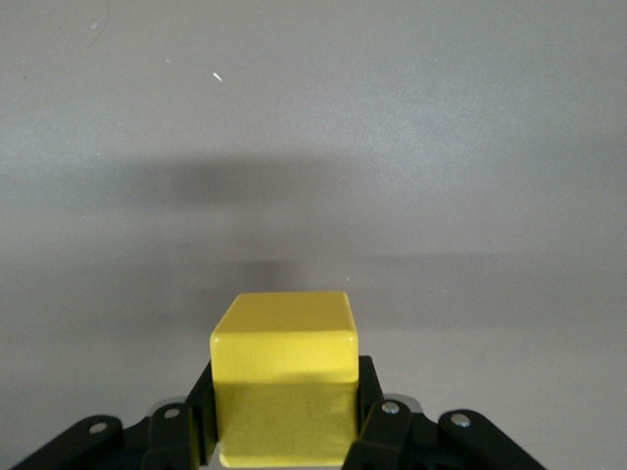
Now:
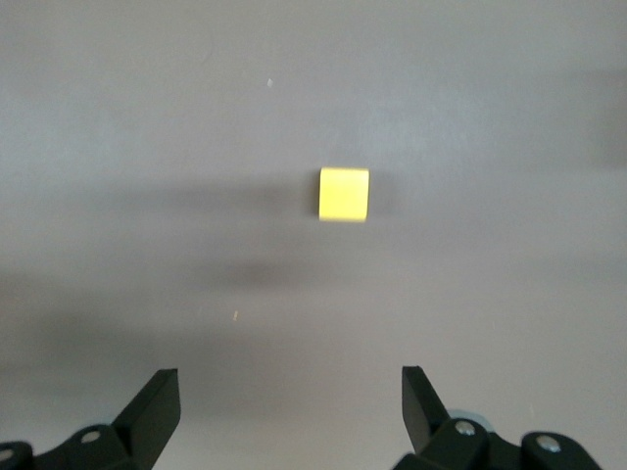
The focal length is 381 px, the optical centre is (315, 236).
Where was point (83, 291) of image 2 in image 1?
out of view
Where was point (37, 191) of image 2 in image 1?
out of view
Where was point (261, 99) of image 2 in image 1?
[194, 115]
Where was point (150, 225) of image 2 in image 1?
[18, 333]
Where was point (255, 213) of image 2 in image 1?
[195, 312]
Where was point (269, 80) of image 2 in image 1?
[209, 81]
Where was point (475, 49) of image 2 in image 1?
[585, 16]
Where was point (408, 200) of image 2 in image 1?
[457, 285]
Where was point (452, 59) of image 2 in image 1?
[540, 36]
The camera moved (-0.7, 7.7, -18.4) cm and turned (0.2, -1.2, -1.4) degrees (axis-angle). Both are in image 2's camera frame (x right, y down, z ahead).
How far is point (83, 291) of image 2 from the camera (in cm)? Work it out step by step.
Match in image 1: out of view, so can't triangulate
Estimated depth ≈ 47.1 cm
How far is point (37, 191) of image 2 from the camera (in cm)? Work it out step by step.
Match in image 1: out of view, so can't triangulate
Estimated depth ≈ 44.9 cm
